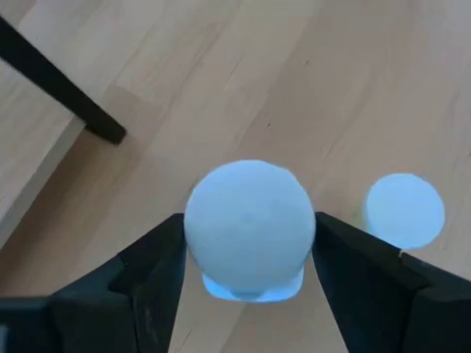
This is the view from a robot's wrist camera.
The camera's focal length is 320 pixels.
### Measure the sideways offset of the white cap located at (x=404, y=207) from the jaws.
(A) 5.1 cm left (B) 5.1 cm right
(B) 5.1 cm right

